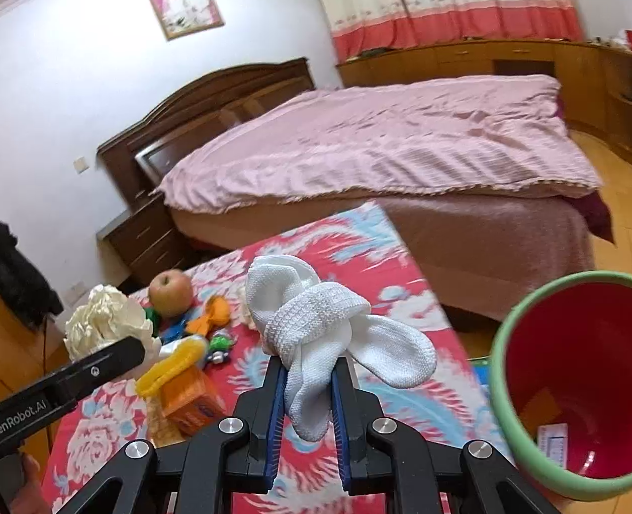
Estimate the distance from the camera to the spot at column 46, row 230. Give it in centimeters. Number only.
138.1

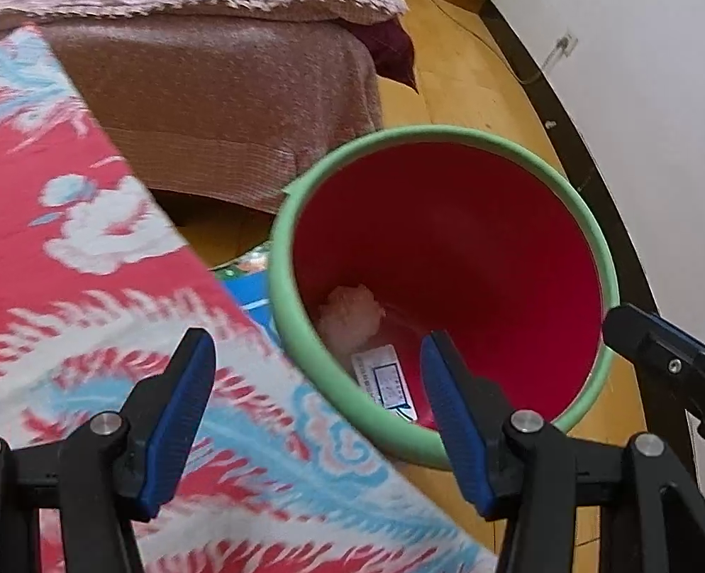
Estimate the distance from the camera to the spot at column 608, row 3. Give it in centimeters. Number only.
103.7

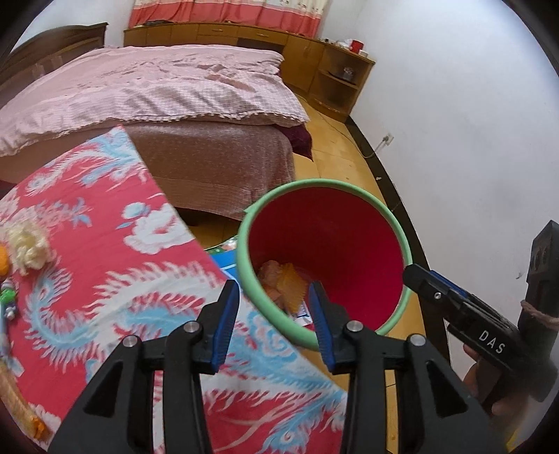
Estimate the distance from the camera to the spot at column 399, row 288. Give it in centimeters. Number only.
25.9

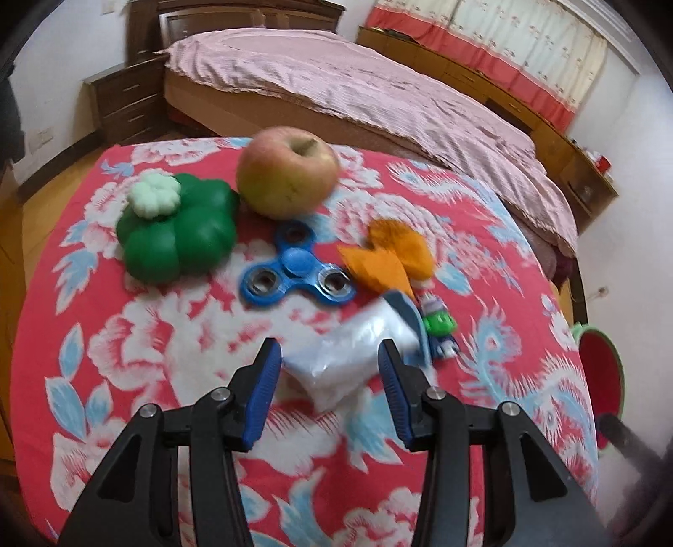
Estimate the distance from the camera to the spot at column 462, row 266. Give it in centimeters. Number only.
21.8

